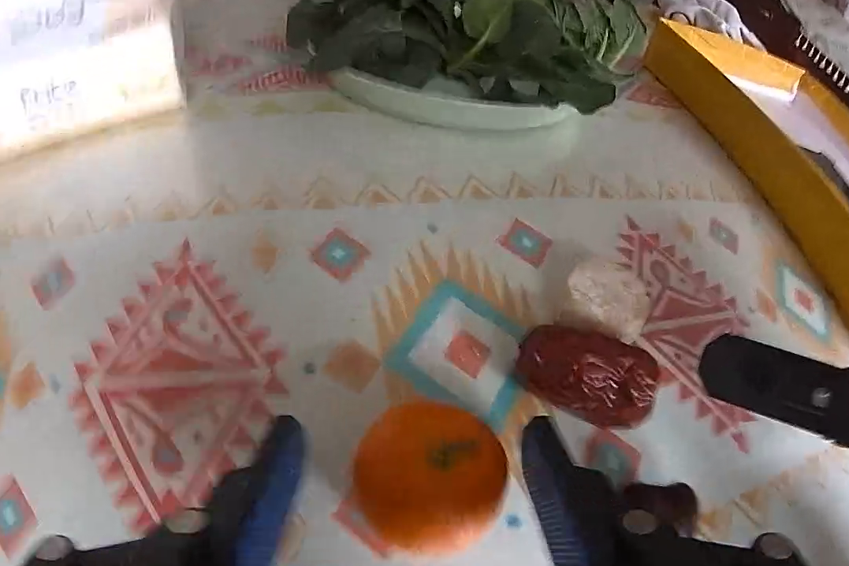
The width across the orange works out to 3.4 cm.
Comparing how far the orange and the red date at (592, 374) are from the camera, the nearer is the orange.
